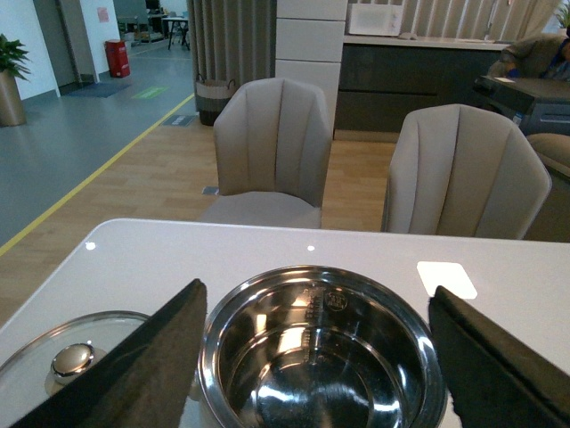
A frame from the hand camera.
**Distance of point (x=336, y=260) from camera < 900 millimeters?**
yes

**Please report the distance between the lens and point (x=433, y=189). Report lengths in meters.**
1.146 meters

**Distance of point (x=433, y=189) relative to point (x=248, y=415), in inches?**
38.1 inches

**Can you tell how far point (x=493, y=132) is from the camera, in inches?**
43.1 inches

